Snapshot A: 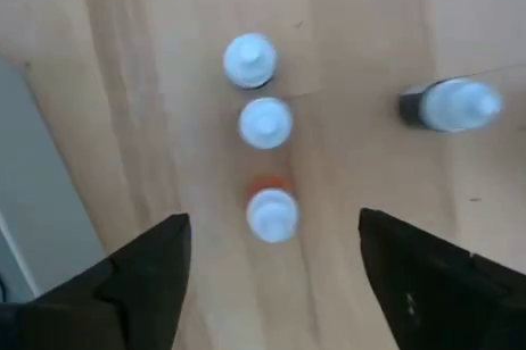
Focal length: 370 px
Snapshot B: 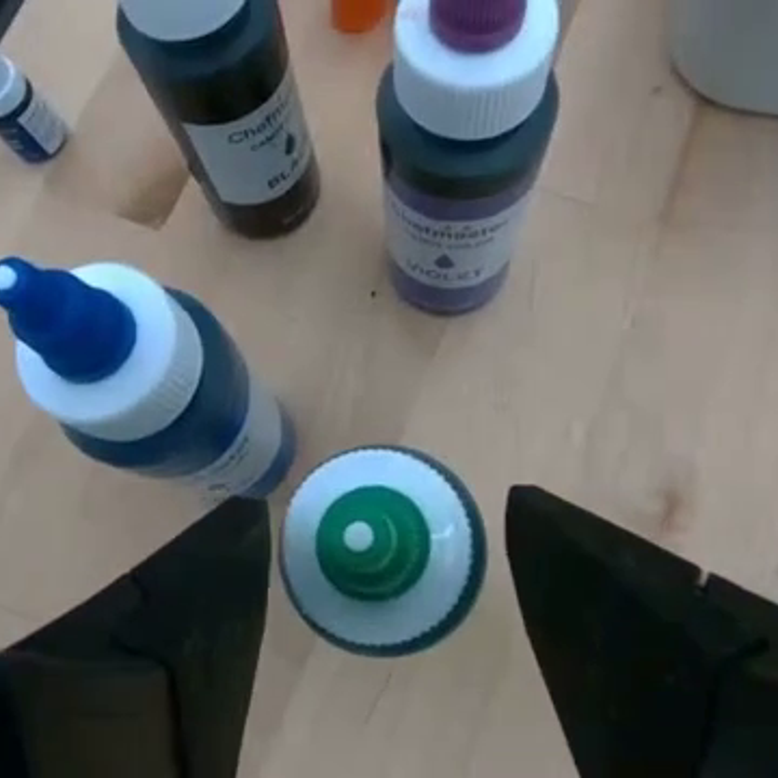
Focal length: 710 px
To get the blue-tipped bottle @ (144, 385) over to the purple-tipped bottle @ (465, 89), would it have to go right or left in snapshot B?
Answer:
right
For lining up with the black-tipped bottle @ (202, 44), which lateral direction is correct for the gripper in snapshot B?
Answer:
left
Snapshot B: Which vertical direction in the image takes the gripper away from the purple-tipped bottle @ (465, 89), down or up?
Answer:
down
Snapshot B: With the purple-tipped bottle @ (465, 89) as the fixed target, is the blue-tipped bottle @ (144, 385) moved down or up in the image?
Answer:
up
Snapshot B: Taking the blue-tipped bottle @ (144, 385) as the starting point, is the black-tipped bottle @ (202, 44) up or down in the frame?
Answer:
up
